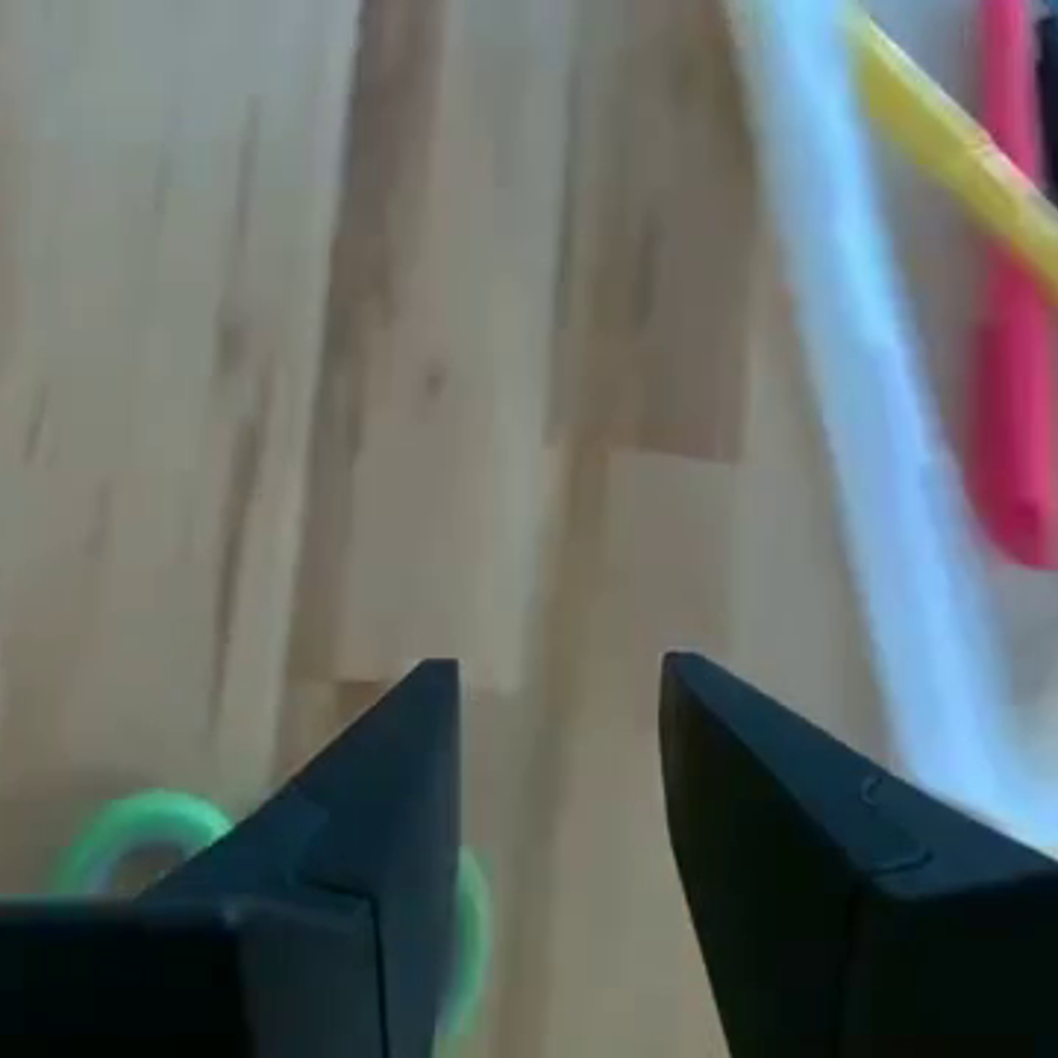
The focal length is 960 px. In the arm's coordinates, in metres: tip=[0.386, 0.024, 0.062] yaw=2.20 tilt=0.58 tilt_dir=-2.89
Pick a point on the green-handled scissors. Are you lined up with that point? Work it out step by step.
Green-handled scissors: at (139, 856)
Where the gripper would land: (437, 699)
Offset right in the image: about -0.049 m
Offset up in the image: about -0.025 m
Image right, in the arm's axes = (cos(yaw), sin(yaw)) = (cos(2.20), sin(2.20)) = (-0.589, 0.808)
Image up, in the arm's axes = (-sin(yaw), cos(yaw)) = (-0.808, -0.589)
Move = offset right * image right + offset up * image up = -0.049 * (-0.589, 0.808) + (-0.025) * (-0.808, -0.589) = (0.049, -0.025) m
Target = tip + move = (0.386, 0.024) + (0.049, -0.025) = (0.435, -0.001) m
Distance to move = sqrt(0.049^2 + (-0.025)^2) = 0.055 m
Lined up (within 0.02 m)? 0.055 >= 0.02, so no
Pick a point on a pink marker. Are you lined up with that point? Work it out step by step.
Pink marker: at (1012, 354)
Where the gripper would land: (437, 699)
Offset right in the image: about 0.119 m
Offset up in the image: about 0.072 m
Image right, in the arm's axes = (cos(yaw), sin(yaw)) = (cos(2.20), sin(2.20)) = (-0.589, 0.808)
Image up, in the arm's axes = (-sin(yaw), cos(yaw)) = (-0.808, -0.589)
Move = offset right * image right + offset up * image up = 0.119 * (-0.589, 0.808) + 0.072 * (-0.808, -0.589) = (-0.128, 0.054) m
Target = tip + move = (0.386, 0.024) + (-0.128, 0.054) = (0.258, 0.078) m
Distance to move = sqrt((-0.128)^2 + 0.054^2) = 0.139 m
Lined up (within 0.02 m)? 0.139 >= 0.02, so no
